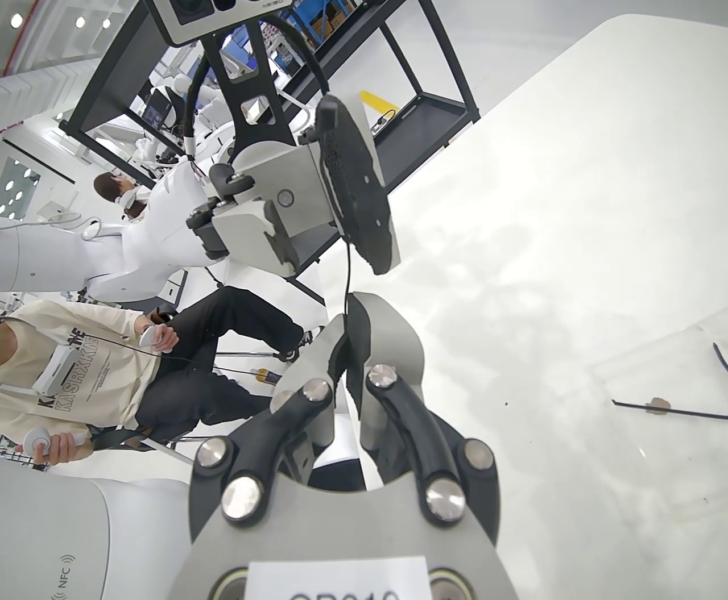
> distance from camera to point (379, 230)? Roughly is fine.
It's about 105 millimeters away.
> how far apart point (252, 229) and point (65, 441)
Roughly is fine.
My estimate is 1126 millimeters.
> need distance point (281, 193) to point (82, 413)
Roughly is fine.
About 1100 millimeters, straight-line.
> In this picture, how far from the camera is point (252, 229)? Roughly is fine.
104 millimeters, roughly.
